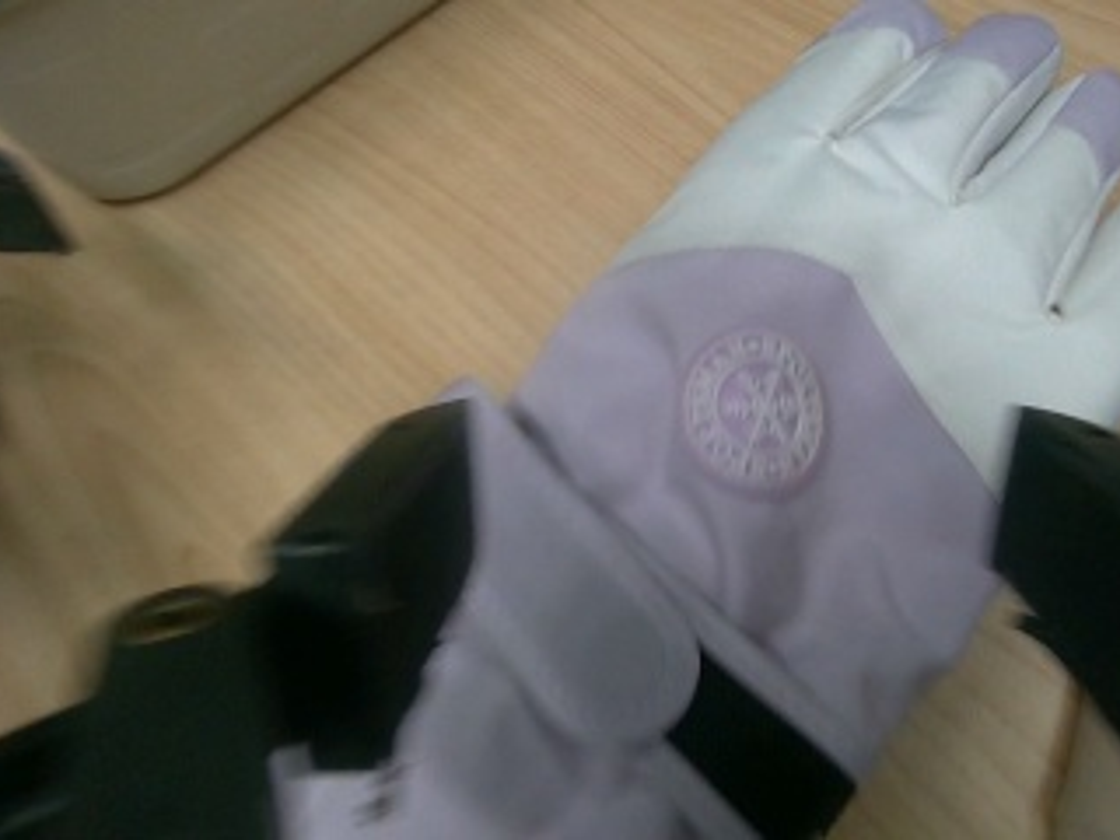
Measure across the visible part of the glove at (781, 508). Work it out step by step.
Physical size ≈ 8.2 cm
Edge pixels: (551, 345), (965, 638)
Apparent size = √((965 - 551)² + (638 - 345)²) = 507 px
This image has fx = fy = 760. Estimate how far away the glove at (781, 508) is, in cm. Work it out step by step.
Depth = focal length × physical size / apparent size = 760 × 8.2 / 507 = 12.3 cm
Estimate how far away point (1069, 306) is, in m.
0.137
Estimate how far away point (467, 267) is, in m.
0.237
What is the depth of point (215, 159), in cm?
25.9
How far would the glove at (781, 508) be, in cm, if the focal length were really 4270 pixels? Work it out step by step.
Depth = focal length × physical size / apparent size = 4270 × 8.2 / 507 = 69.1 cm
